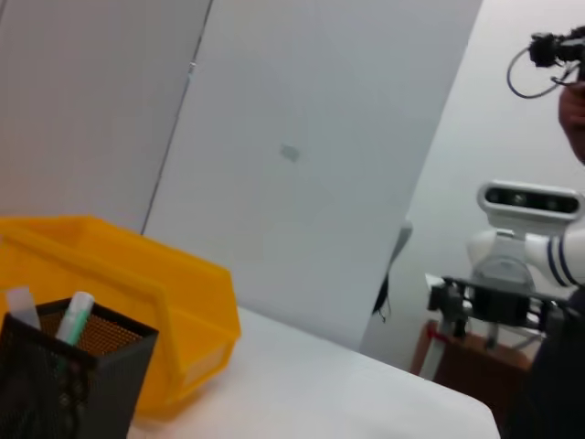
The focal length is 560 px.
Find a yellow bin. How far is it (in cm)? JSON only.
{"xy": [74, 265], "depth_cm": 48.6}
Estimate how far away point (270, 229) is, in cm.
89.5
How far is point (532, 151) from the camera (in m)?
2.648
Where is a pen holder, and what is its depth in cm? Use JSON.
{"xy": [64, 390], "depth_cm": 33.8}
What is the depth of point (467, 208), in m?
2.712
